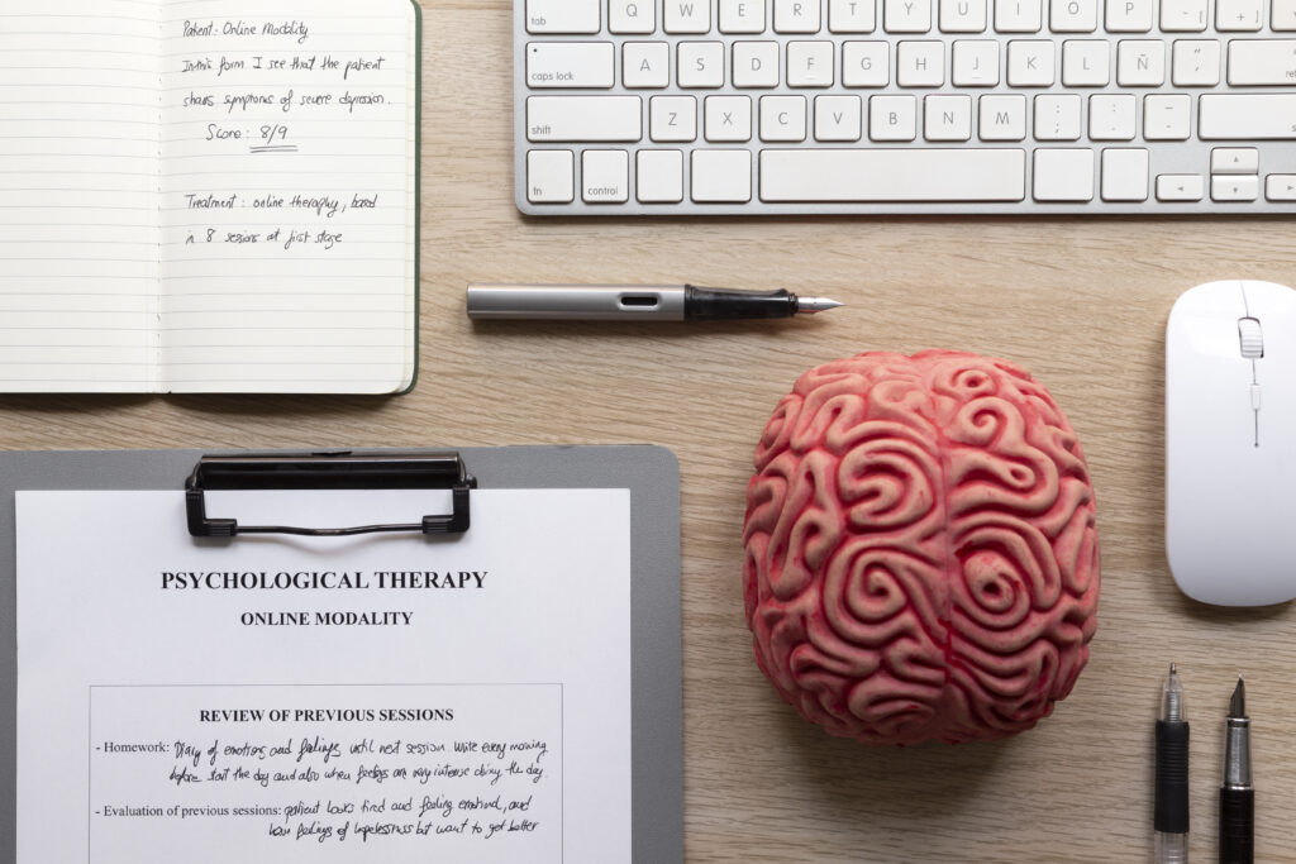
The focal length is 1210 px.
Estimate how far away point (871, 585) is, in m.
0.37
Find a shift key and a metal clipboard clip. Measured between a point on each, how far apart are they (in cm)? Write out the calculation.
Shift key: pixel (584, 118), depth ~ 42.2 cm
Metal clipboard clip: pixel (329, 480), depth ~ 42.4 cm
Difference across the image ~ 15.4 cm
Depth difference = 42.4 - 42.2 = 0.2 cm
Total distance = sqrt(difference across the image**2 + depth difference**2) = sqrt(15.4**2 + 0.2**2) = 15.4 cm
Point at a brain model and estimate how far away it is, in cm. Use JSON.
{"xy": [922, 549], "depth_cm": 36.5}
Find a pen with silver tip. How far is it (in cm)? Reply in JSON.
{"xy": [637, 302], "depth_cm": 42.3}
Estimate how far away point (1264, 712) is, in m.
0.43
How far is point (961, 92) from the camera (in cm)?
42.2
